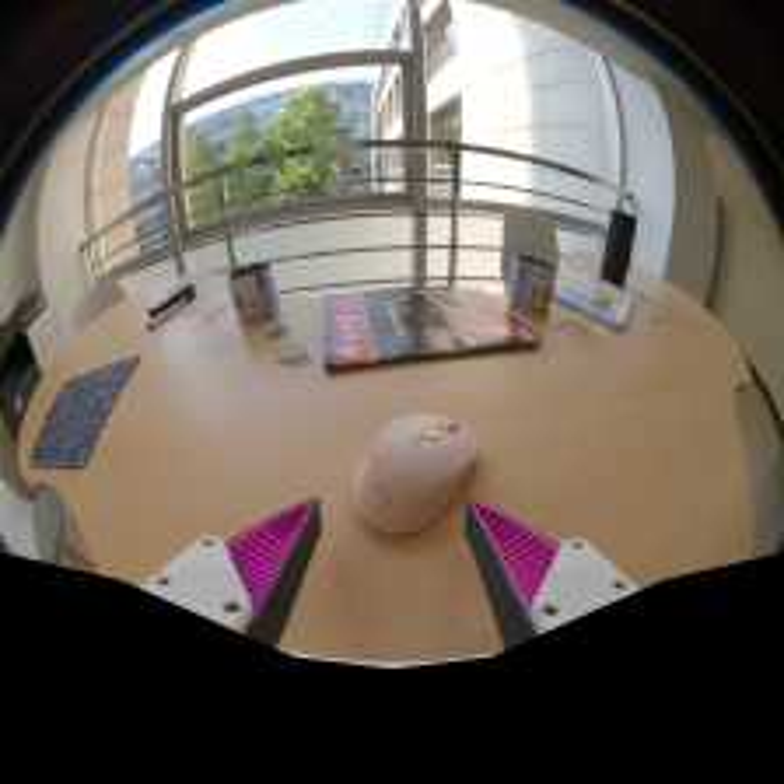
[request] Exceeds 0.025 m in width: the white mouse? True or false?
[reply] True
